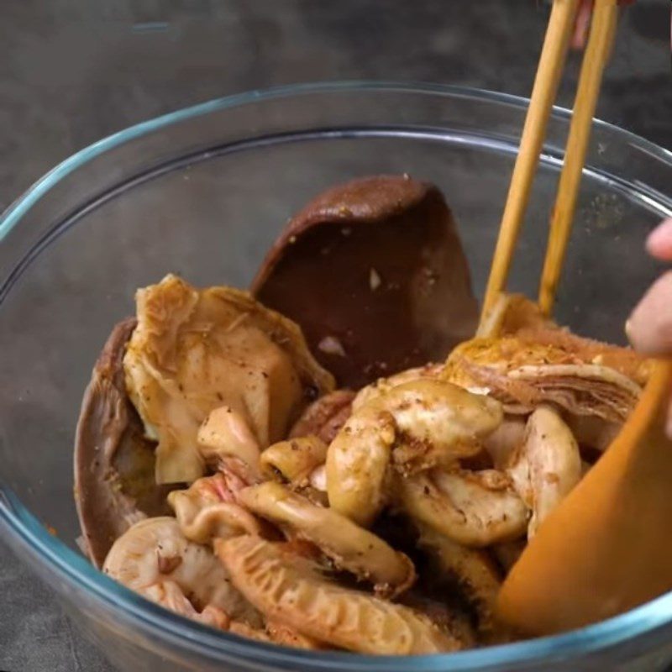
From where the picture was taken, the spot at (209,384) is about 69 centimeters away.
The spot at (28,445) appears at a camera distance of 68 centimeters.
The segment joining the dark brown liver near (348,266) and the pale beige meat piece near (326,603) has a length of 20 centimeters.
